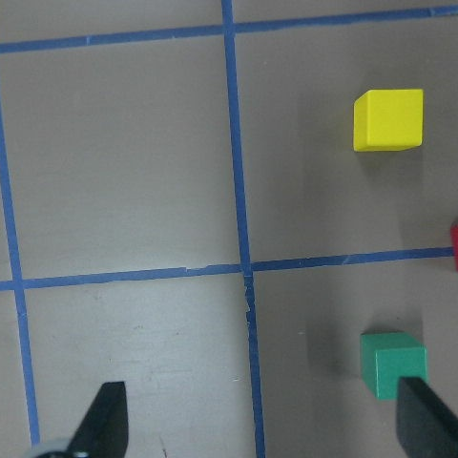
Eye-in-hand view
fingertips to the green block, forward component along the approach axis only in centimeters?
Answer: 25
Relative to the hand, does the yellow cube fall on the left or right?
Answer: right
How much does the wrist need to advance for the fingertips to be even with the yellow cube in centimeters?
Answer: 26
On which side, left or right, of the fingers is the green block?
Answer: right
